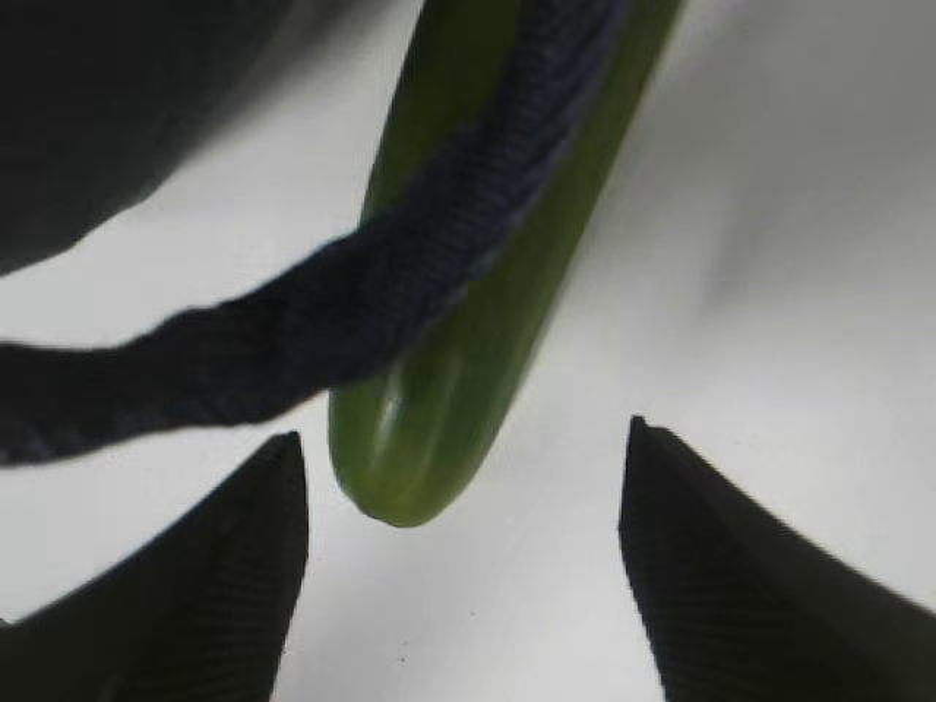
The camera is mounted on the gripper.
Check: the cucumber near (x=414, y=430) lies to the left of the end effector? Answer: yes
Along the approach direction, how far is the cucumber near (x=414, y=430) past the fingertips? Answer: I'd say 0.036 metres.
